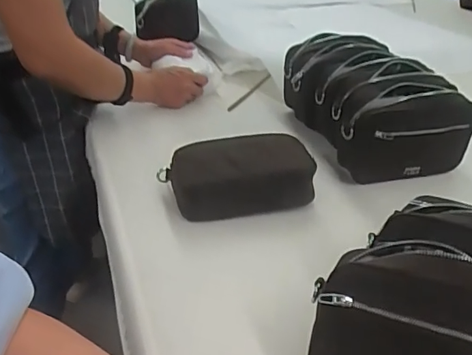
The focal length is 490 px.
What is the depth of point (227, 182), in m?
0.67
